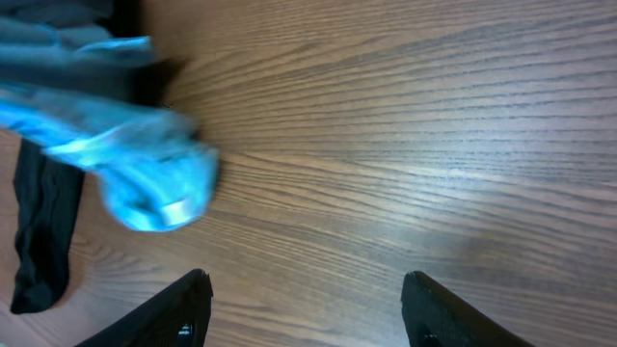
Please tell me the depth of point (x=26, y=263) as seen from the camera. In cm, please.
Roughly 57.2 centimeters
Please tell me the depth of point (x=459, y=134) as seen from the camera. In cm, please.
Roughly 25.7 centimeters
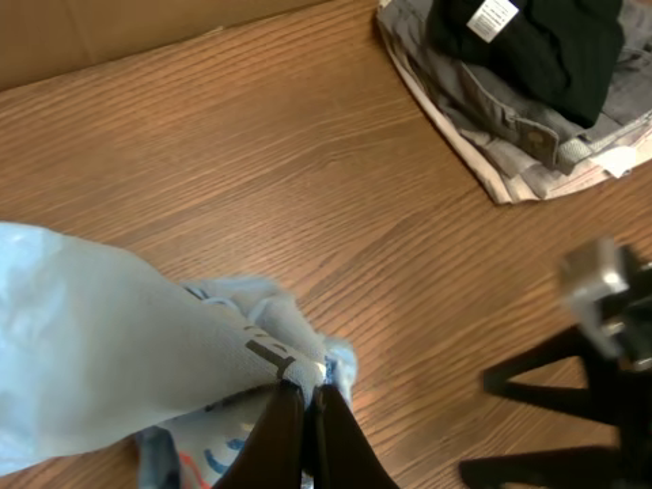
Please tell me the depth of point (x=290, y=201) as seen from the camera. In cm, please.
Roughly 41.4 centimeters
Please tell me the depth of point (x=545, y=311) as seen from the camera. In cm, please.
Roughly 45.4 centimeters
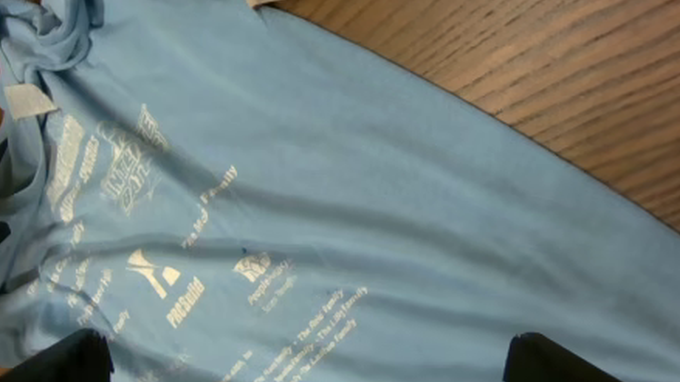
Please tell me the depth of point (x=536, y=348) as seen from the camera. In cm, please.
Roughly 8.7 centimeters
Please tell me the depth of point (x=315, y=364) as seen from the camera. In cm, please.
Roughly 32.4 centimeters
